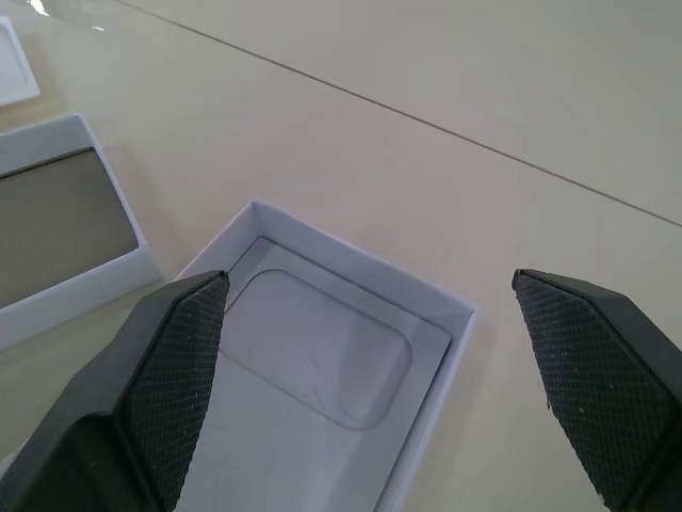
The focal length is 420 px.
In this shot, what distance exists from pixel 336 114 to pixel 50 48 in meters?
0.195

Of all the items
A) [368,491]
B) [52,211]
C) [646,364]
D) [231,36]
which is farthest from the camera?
[231,36]

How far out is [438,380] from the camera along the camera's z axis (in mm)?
150

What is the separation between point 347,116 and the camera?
0.240 meters

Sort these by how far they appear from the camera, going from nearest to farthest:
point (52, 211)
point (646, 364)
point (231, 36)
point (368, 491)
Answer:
point (646, 364) < point (368, 491) < point (52, 211) < point (231, 36)

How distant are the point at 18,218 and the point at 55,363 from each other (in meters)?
0.080

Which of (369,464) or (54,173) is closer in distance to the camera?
(369,464)

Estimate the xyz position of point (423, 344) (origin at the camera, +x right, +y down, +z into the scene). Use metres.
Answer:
(0.034, 0.034, 0.161)

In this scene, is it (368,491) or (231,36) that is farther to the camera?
(231,36)

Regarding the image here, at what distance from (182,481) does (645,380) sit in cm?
7.5

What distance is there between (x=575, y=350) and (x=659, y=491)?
0.078 feet

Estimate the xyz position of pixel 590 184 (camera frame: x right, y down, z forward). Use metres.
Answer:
(0.133, -0.037, 0.216)

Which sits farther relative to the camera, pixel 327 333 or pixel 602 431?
pixel 327 333

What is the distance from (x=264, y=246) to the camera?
18.3 centimetres

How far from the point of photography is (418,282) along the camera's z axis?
159 mm

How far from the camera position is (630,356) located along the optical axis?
2.50 inches

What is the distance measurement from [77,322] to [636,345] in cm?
17.4

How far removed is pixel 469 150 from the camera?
0.227m

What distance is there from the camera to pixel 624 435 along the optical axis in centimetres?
6.4

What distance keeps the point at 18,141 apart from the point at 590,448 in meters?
0.252

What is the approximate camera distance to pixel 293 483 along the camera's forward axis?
13.3 centimetres

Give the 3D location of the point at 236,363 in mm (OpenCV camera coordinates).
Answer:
(-37, 40, 155)

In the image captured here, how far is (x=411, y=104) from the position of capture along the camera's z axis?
24.8 cm
